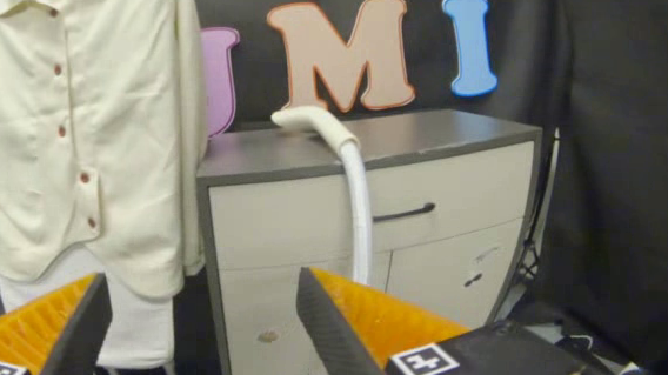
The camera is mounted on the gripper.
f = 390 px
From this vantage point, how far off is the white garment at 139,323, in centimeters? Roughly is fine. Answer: 50 centimeters
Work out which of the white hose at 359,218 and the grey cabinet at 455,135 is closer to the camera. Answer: the white hose
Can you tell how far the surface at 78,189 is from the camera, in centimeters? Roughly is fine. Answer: 45 centimeters
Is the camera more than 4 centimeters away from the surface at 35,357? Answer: yes
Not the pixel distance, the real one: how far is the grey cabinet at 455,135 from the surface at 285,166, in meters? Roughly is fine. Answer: 0.28 meters
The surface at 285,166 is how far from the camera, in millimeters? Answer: 486 millimeters
